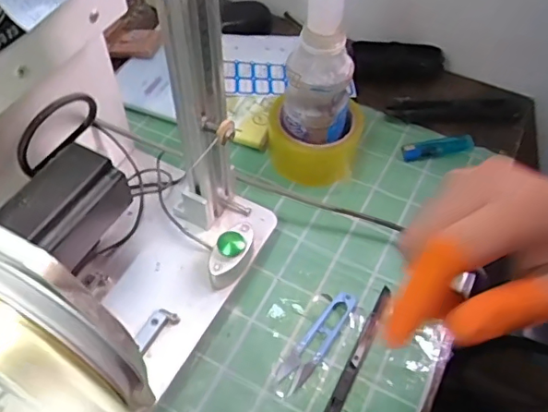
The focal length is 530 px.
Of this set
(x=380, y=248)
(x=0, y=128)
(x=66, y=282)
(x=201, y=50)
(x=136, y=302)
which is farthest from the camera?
(x=380, y=248)

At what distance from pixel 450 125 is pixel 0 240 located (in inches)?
19.27

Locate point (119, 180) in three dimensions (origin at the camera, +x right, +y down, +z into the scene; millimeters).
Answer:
(-121, -20, 417)

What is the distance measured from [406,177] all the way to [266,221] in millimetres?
166

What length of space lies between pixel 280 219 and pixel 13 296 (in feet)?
1.02

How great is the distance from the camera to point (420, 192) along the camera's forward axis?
1.790 feet

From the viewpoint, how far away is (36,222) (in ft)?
1.20

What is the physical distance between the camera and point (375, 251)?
1.665 feet

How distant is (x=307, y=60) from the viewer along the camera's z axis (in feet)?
1.57

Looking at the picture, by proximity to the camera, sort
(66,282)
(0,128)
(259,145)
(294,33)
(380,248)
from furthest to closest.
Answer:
(294,33) → (259,145) → (380,248) → (0,128) → (66,282)

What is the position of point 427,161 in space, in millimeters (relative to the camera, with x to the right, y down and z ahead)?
(166, -48, 575)

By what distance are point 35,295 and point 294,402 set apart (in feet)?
0.81

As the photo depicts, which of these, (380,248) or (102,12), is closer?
(102,12)

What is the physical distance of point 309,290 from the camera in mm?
481

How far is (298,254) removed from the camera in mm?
507

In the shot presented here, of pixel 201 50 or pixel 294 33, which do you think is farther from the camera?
pixel 294 33

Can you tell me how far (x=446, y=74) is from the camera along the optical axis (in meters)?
0.65

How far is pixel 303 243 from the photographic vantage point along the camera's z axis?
51.4 centimetres

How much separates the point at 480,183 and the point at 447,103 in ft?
1.25

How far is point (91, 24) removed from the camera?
0.38m

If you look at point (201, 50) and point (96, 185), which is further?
point (96, 185)

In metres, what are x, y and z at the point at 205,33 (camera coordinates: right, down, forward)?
(-0.045, -0.113, 0.349)

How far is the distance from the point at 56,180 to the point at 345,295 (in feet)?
0.84
